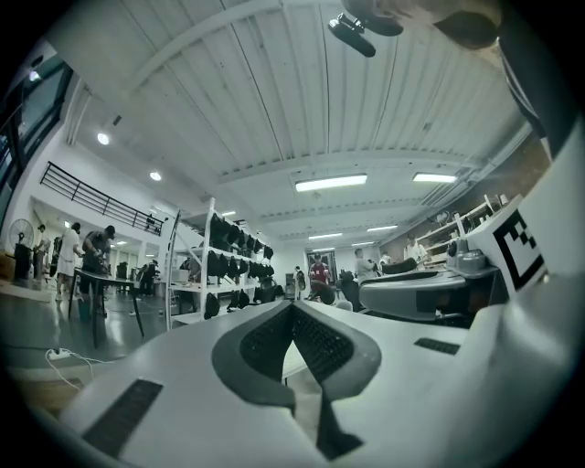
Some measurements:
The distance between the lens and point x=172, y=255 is 136 cm.
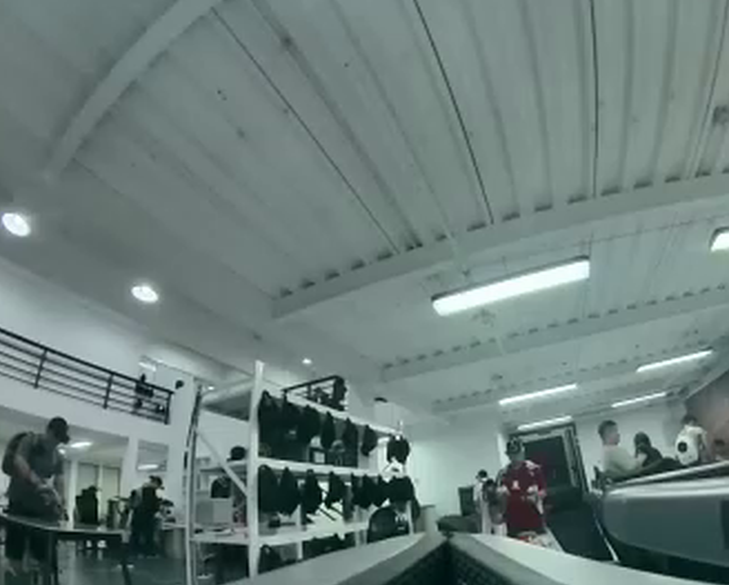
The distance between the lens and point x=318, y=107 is 175 cm.
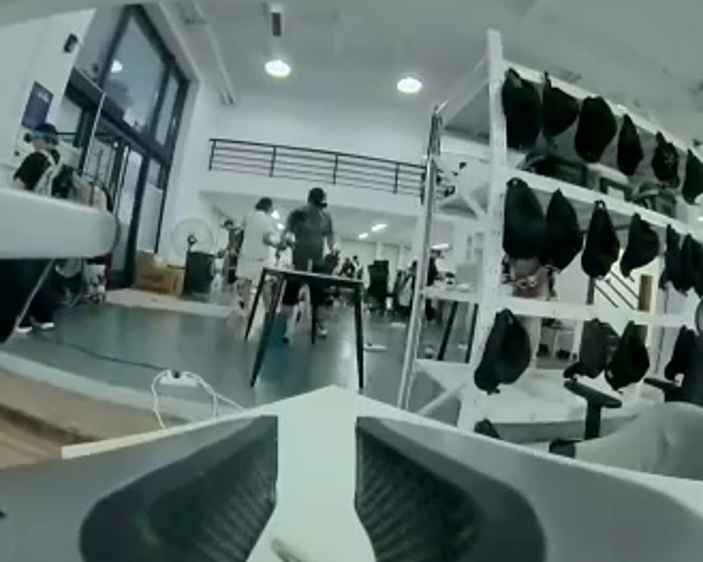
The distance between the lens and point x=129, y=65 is 364 cm.
